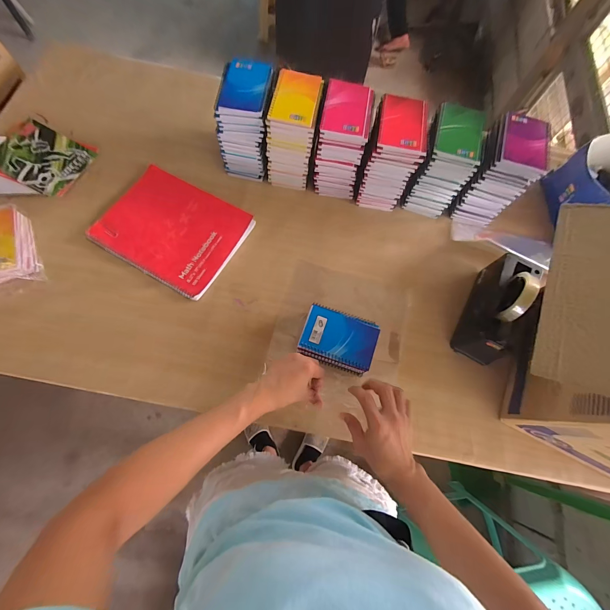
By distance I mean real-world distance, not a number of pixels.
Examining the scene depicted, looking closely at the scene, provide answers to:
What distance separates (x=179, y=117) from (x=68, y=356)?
64.8 centimetres

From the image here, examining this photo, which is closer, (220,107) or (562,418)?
(562,418)

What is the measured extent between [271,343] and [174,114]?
69.1 centimetres

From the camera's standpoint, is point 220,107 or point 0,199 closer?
point 220,107

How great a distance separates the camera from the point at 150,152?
0.73m

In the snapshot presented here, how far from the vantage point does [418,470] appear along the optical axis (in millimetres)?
386

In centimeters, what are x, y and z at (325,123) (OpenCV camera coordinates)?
(3.9, -34.0, 54.7)

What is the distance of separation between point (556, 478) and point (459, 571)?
360 millimetres

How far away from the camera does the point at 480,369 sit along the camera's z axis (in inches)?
22.92

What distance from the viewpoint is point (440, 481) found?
1.41 metres

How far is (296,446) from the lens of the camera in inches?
55.24

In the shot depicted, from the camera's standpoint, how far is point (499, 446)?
0.55 m

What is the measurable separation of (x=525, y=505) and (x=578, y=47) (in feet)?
7.04

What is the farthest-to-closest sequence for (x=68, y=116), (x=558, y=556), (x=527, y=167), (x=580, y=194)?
(x=558, y=556)
(x=68, y=116)
(x=580, y=194)
(x=527, y=167)

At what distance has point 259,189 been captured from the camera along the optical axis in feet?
2.30

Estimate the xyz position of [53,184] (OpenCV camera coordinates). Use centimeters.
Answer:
(-57.0, -27.4, 66.1)

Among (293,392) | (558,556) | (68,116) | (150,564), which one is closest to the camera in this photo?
(293,392)

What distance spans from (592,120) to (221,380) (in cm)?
174.6

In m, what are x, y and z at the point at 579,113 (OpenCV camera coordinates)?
(1.189, -0.829, 1.263)

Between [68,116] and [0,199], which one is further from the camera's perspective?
[68,116]

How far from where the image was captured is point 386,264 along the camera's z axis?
2.102ft

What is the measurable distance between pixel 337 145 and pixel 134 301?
0.50 meters

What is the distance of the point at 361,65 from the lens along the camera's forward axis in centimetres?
193.4
